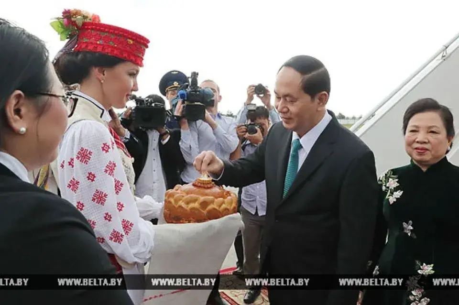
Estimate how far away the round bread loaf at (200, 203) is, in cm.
139.6
